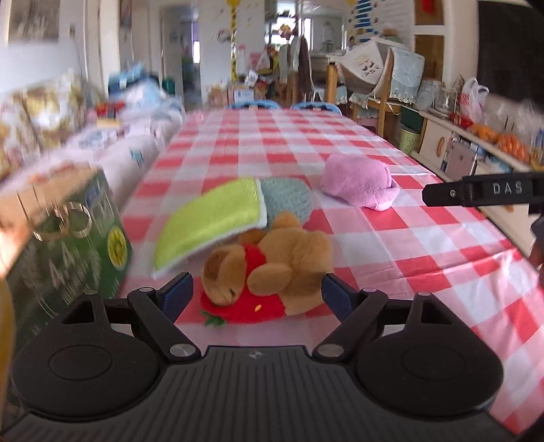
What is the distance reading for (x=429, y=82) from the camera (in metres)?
1.461

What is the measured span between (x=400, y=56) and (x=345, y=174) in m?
1.822

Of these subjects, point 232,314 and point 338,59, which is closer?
point 232,314

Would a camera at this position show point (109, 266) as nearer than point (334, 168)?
Yes

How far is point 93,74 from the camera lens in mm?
2097

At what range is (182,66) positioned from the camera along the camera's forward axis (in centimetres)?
441.4

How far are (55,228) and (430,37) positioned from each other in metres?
2.494

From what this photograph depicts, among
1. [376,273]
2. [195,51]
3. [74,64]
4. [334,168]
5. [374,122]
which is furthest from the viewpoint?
[195,51]

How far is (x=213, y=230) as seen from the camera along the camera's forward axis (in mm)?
212

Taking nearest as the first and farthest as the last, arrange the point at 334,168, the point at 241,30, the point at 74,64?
the point at 334,168 → the point at 74,64 → the point at 241,30

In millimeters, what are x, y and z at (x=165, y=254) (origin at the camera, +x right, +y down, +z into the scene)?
(-89, 37, 227)

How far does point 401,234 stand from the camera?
28.4cm

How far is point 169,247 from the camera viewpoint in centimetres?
22.9

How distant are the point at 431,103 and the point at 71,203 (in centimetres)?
209.2

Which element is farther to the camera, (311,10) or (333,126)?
(311,10)

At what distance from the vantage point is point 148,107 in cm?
149.0

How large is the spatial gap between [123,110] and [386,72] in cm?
195.3

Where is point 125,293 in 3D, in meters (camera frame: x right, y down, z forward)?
(-0.128, 0.075, 0.210)

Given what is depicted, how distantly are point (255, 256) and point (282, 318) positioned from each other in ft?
0.211

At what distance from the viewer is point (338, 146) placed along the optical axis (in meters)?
0.560

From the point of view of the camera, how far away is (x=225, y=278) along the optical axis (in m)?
0.162

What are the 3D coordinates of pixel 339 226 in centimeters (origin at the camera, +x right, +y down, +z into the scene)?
(9.8, 1.4, 30.0)

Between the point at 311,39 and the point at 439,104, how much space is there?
16.496 ft
